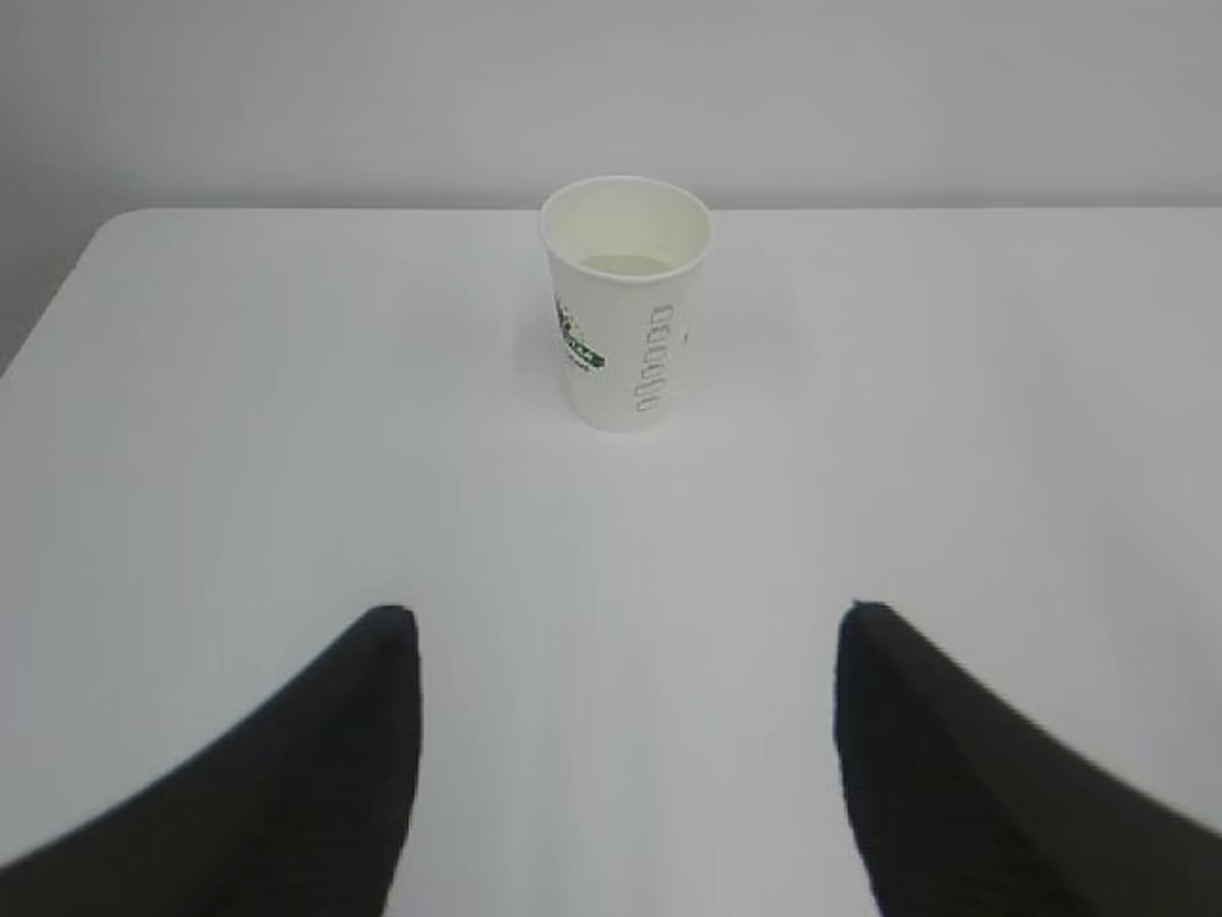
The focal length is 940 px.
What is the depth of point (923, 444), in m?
0.508
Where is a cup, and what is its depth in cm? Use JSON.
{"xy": [627, 302], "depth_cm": 43.4}
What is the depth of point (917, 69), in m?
0.626
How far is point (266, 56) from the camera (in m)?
0.606
